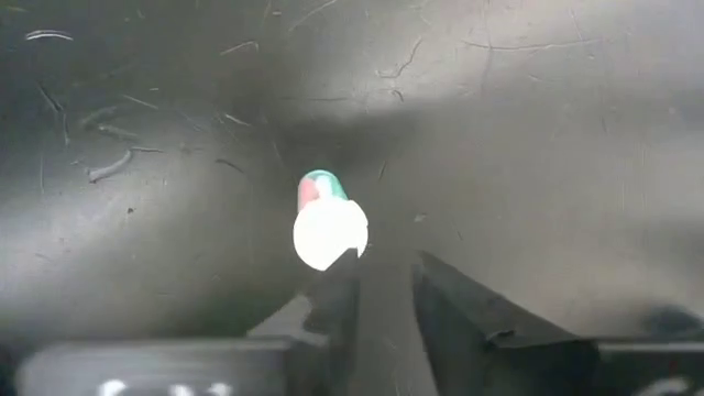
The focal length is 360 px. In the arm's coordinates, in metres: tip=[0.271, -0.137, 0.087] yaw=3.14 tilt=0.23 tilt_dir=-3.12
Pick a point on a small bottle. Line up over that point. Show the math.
Small bottle: at (331, 223)
Going straight down, the gripper lands at: (341, 190)
Error right in the picture ~ -0.014 m
Error up in the picture ~ 0.005 m (measured parallel to the ground, though from here the point appears below the landing spot)
Picture right, in the arm's axes = (cos(yaw), sin(yaw)) = (cos(3.14), sin(3.14)) = (-1.000, 0.002)
Picture up, in the arm's axes = (-sin(yaw), cos(yaw)) = (-0.002, -1.000)
Move = error right * picture right + error up * picture up = -0.014 * (-1.000, 0.002) + 0.005 * (-0.002, -1.000) = (0.014, -0.005) m
Goal = tip + move = (0.271, -0.137) + (0.014, -0.005) = (0.285, -0.142) m
Length of the move = sqrt(0.014**2 + (-0.005)**2) = 0.015 m
Lined up before moving (within 0.02 m)? 0.015 < 0.02, so yes
